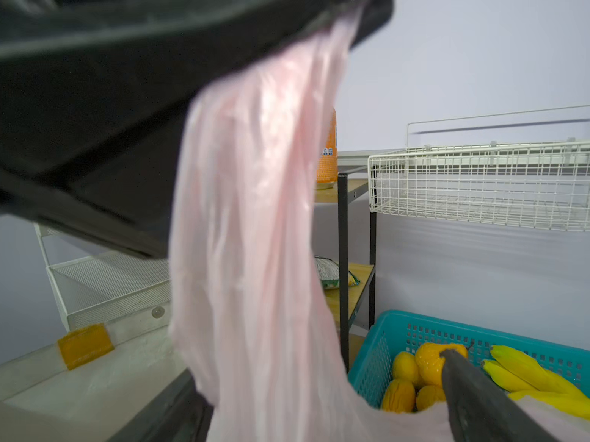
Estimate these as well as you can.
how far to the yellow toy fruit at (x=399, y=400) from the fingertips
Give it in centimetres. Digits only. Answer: 37.8
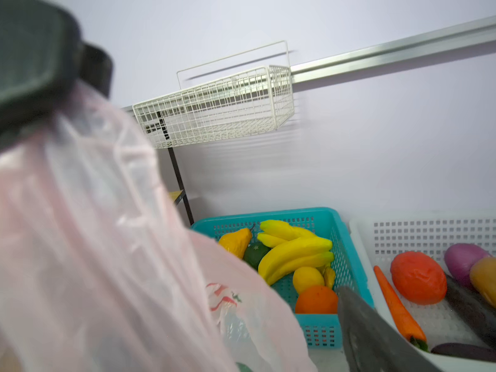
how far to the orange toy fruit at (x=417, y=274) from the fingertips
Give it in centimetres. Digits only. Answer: 36.9
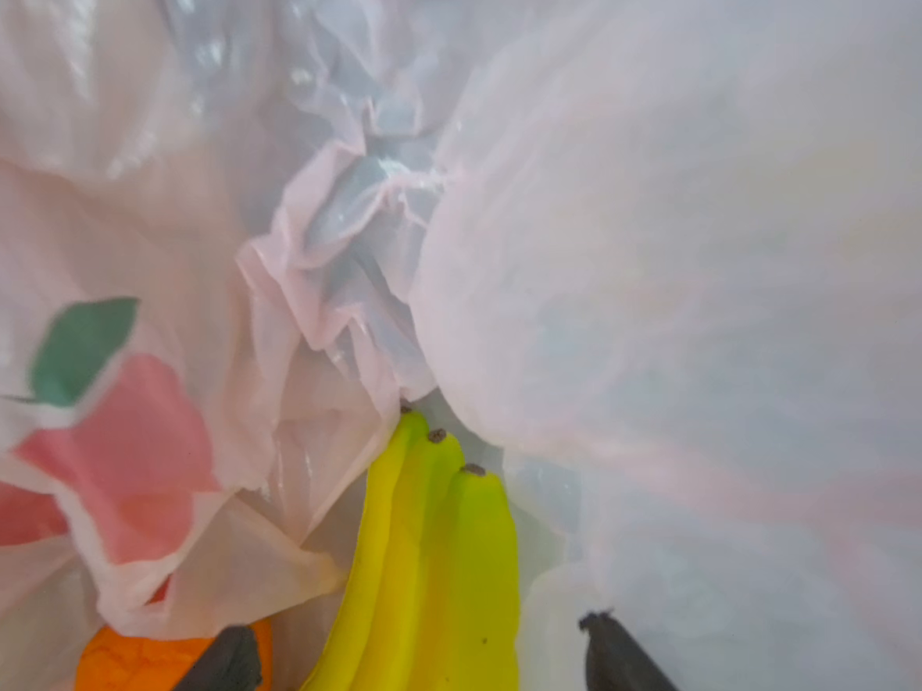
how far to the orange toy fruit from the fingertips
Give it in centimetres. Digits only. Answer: 15.5
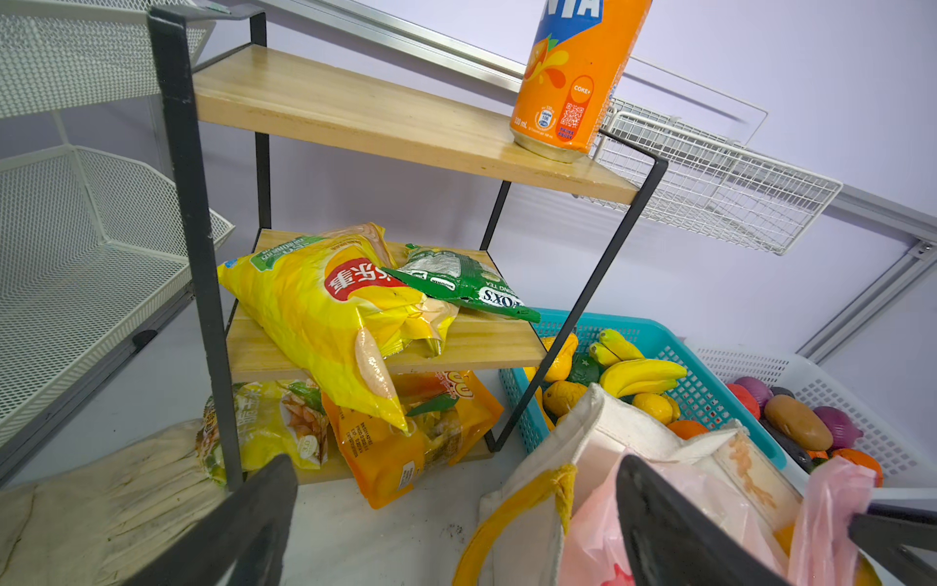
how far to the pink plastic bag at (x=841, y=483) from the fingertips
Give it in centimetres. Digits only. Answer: 27.3
